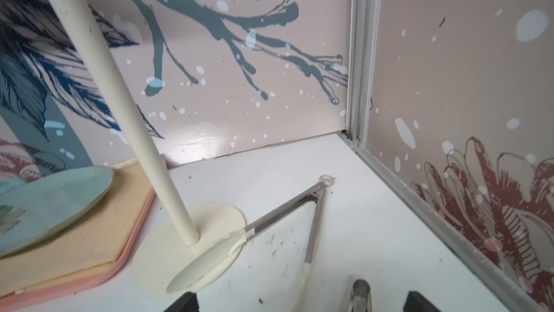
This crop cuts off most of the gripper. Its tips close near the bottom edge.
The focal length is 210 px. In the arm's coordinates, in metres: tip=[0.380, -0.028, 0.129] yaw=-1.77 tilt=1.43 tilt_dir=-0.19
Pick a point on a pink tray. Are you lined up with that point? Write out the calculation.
Pink tray: at (70, 288)
Going straight down, the gripper lands: below the image
Gap right in the image ≈ -0.259 m
Gap up in the image ≈ 0.076 m
Image right, in the arm's axes = (cos(yaw), sin(yaw)) = (cos(-1.77), sin(-1.77)) = (-0.198, -0.980)
Image up, in the arm's axes = (-sin(yaw), cos(yaw)) = (0.980, -0.198)
Move = gap right × image right + gap up × image up = -0.259 × (-0.198, -0.980) + 0.076 × (0.980, -0.198) = (0.126, 0.239) m
Goal = tip + move = (0.380, -0.028) + (0.126, 0.239) = (0.506, 0.211) m
Length of the move = √(0.126² + 0.239²) = 0.270 m
Lined up (within 0.02 m)? 0.270 ≥ 0.02, so no
